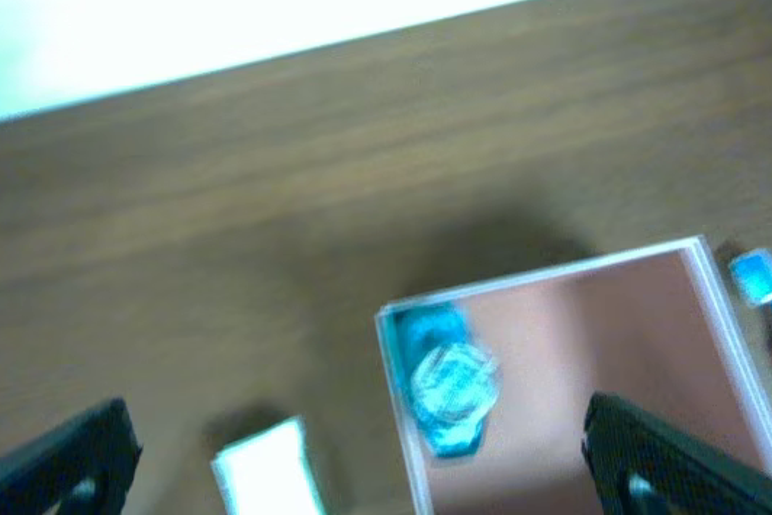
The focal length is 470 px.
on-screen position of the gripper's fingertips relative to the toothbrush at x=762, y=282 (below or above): Below
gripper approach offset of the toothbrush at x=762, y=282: 0.23 m
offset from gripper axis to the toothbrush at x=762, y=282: Right: 0.29 m, down: 0.10 m
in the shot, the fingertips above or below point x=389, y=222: Below
